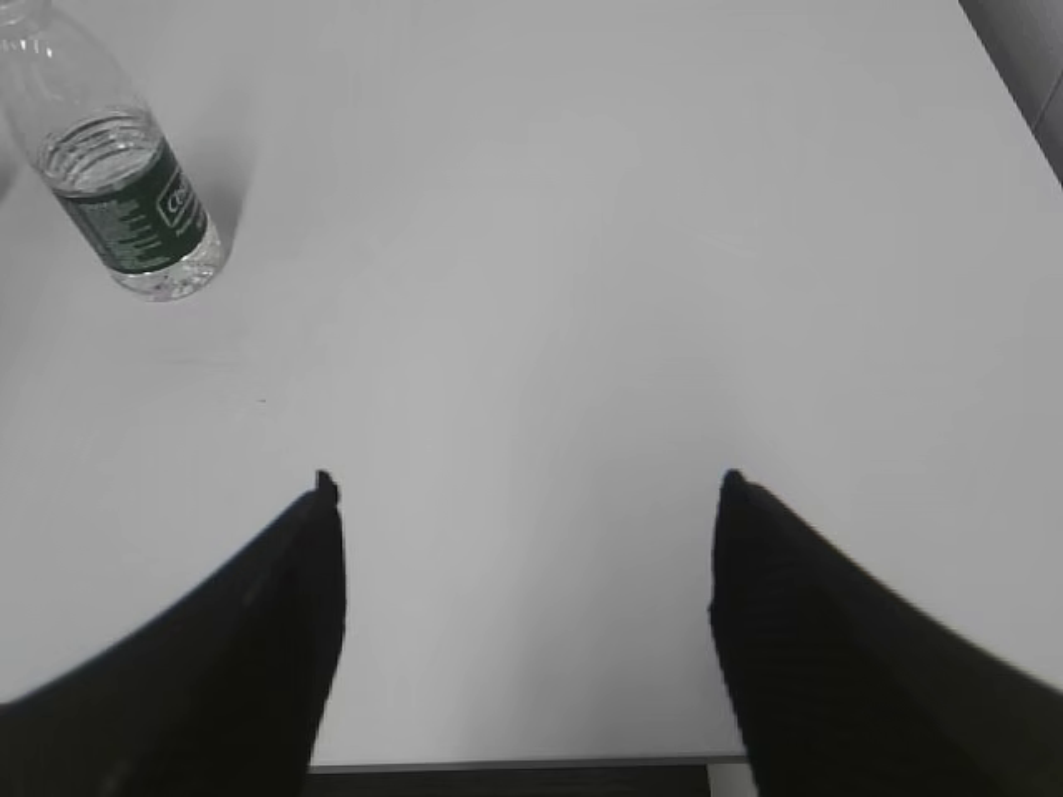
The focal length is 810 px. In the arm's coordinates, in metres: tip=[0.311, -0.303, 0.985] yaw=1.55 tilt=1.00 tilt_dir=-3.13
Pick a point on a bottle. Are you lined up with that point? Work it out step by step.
Bottle: at (132, 193)
Spot straight below the gripper: (551, 757)
Offset right in the image ~ -0.193 m
Offset up in the image ~ 0.244 m
Image right, in the arm's axes = (cos(yaw), sin(yaw)) = (cos(1.55), sin(1.55)) = (0.021, 1.000)
Image up, in the arm's axes = (-sin(yaw), cos(yaw)) = (-1.000, 0.021)
Move = offset right * image right + offset up * image up = -0.193 * (0.021, 1.000) + 0.244 * (-1.000, 0.021) = (-0.248, -0.188) m
Target = tip + move = (0.311, -0.303) + (-0.248, -0.188) = (0.063, -0.491) m
Length of the move = sqrt((-0.248)**2 + (-0.188)**2) = 0.311 m
Lined up (within 0.02 m)? 0.311 >= 0.02, so no
